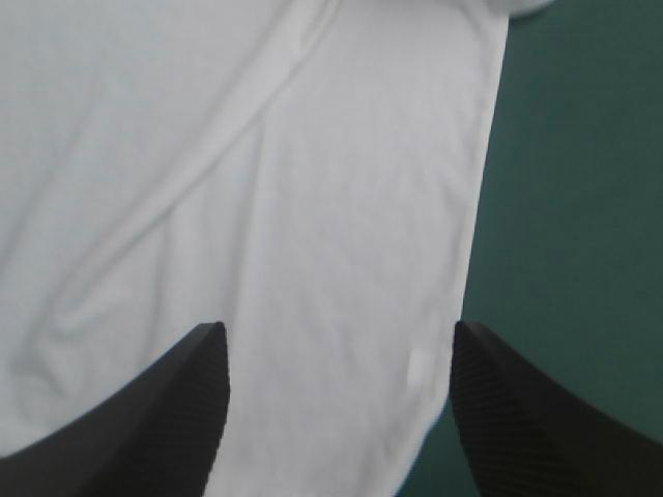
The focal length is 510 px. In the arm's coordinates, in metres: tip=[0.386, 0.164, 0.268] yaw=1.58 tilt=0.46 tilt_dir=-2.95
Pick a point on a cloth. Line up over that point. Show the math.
Cloth: pixel (261, 166)
Where the gripper would land: (358, 307)
Gap right in the picture ~ -0.057 m
Gap up in the picture ~ 0.081 m
Picture right, in the arm's axes = (cos(yaw), sin(yaw)) = (cos(1.58), sin(1.58)) = (-0.009, 1.000)
Picture up, in the arm's axes = (-sin(yaw), cos(yaw)) = (-1.000, -0.009)
Move = gap right * picture right + gap up * picture up = -0.057 * (-0.009, 1.000) + 0.081 * (-1.000, -0.009) = (-0.080, -0.058) m
Target = tip + move = (0.386, 0.164) + (-0.080, -0.058) = (0.306, 0.106) m
Length of the move = sqrt((-0.080)**2 + (-0.058)**2) = 0.099 m
Lined up before moving (within 0.02 m)? 0.099 >= 0.02, so no
